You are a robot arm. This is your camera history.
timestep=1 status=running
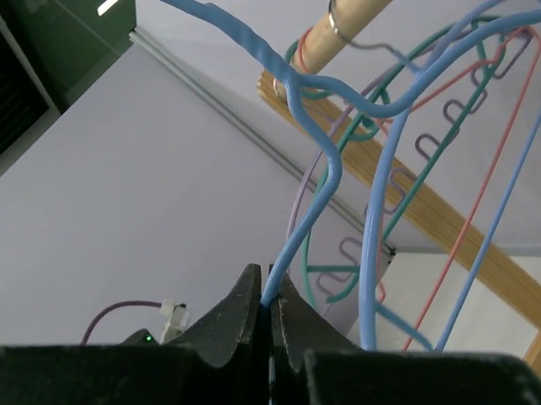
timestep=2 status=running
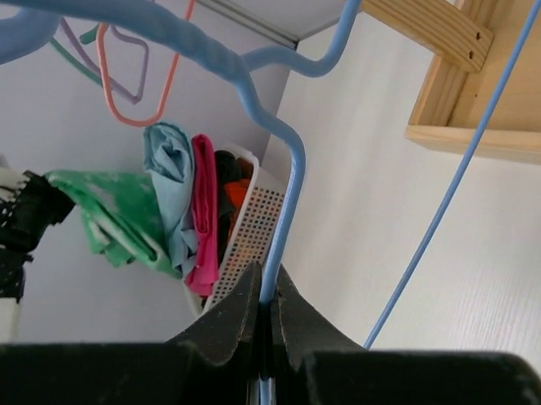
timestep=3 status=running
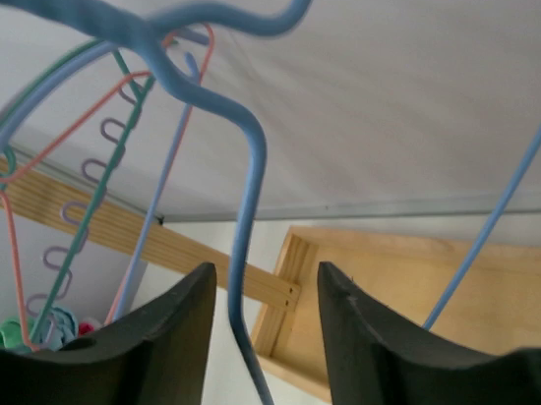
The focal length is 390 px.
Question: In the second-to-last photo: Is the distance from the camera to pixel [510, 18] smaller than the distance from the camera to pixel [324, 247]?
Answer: yes

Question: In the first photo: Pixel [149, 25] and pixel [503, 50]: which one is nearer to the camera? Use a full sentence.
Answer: Of the two, pixel [149, 25] and pixel [503, 50], the one nearest the camera is pixel [503, 50].

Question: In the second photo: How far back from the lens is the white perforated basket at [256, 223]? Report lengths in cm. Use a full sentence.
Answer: The distance from the camera to the white perforated basket at [256, 223] is 75 cm.

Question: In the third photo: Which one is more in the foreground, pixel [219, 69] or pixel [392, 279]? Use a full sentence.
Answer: When pixel [219, 69] and pixel [392, 279] are compared by distance to the camera, the closer is pixel [219, 69].

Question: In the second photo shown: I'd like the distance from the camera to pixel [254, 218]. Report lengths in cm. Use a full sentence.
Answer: The distance between the camera and pixel [254, 218] comes out to 74 cm.

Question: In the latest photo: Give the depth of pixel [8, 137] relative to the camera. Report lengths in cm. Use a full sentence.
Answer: The depth of pixel [8, 137] is 24 cm.

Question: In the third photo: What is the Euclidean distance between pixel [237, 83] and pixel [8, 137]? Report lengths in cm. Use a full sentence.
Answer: A string stretched from pixel [237, 83] to pixel [8, 137] would measure 27 cm.

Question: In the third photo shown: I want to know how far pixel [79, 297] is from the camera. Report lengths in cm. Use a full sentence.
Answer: The range from the camera to pixel [79, 297] is 101 cm.

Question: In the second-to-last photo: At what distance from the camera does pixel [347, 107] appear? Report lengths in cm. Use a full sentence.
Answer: In camera coordinates, pixel [347, 107] has a depth of 69 cm.

